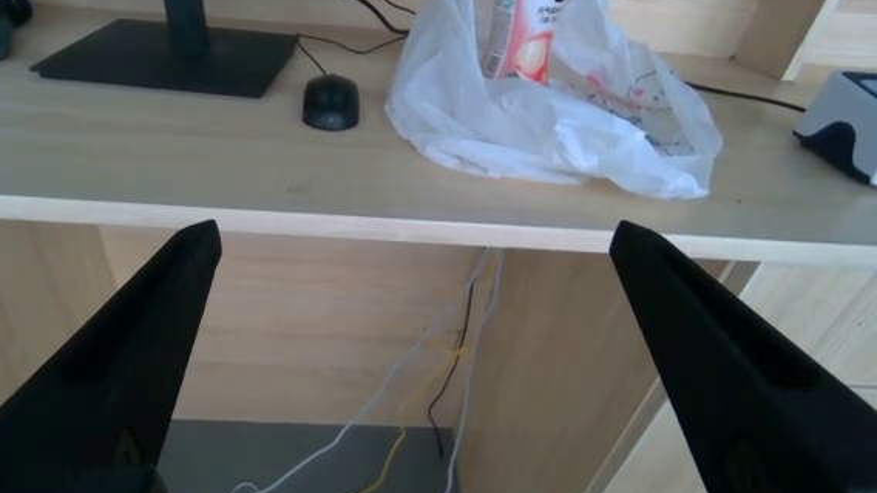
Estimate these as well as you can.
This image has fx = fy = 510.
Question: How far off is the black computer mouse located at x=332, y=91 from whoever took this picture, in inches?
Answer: 18.1 inches

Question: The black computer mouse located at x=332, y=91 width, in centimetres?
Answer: 4.9 centimetres

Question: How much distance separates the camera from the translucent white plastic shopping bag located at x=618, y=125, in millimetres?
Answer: 341 millimetres

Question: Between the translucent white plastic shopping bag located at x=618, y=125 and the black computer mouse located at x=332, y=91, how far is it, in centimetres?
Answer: 24.4 centimetres

